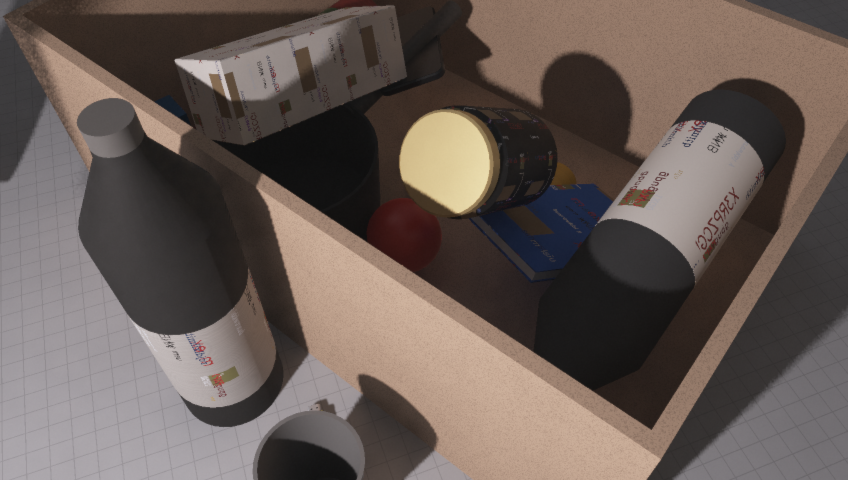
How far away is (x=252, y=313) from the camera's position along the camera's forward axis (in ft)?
1.701

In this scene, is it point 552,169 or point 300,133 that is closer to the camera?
point 552,169

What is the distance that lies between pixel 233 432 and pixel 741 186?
45.6 centimetres

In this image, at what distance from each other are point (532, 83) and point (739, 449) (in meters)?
0.432

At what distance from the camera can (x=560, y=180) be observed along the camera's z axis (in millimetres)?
715

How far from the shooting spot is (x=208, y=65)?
0.564 m

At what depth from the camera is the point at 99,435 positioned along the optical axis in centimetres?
59.4

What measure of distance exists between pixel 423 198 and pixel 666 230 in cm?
17.9

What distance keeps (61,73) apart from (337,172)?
283mm

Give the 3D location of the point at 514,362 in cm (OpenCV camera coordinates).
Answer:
(5.0, 6.8, 39.1)

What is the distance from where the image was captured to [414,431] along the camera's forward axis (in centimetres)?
58.7

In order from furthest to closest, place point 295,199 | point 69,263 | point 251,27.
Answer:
1. point 251,27
2. point 69,263
3. point 295,199

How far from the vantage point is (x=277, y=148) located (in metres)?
0.761

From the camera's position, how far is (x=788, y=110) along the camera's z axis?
0.619 m

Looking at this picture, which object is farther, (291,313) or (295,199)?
(291,313)

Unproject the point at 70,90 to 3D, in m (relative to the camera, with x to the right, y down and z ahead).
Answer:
(-0.298, -0.126, 0.596)

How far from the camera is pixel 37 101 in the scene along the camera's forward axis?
0.849 m
